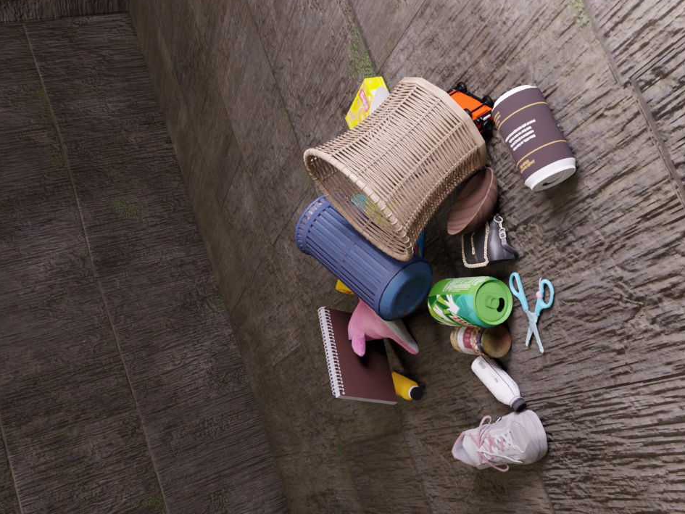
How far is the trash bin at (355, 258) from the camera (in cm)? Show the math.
Edges: (305, 208), (422, 303)
Actual span ≈ 27.4 cm
Span in the image = √((422 − 305)² + (303 − 208)²) = 151 px
Focal length ≈ 670 px
Depth = focal length × actual span ÷ span in the image = 670 × 27.4 ÷ 151 = 121.6 cm
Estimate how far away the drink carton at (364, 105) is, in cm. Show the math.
Edges: (383, 80), (345, 119)
Actual span ≈ 10.9 cm
Span in the image = √((383 − 345)² + (119 − 80)²) = 54 px
Depth = focal length × actual span ÷ span in the image = 670 × 10.9 ÷ 54 = 135.2 cm
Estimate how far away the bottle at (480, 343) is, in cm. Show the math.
Edges: (450, 343), (511, 340)
Actual span ≈ 10.5 cm
Span in the image = √((511 − 450)² + (343 − 340)²) = 61 px
Depth = focal length × actual span ÷ span in the image = 670 × 10.5 ÷ 61 = 115.3 cm
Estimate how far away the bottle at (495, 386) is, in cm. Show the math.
Edges: (476, 357), (523, 409)
Actual span ≈ 11.9 cm
Span in the image = √((523 − 476)² + (409 − 357)²) = 70 px
Depth = focal length × actual span ÷ span in the image = 670 × 11.9 ÷ 70 = 113.9 cm
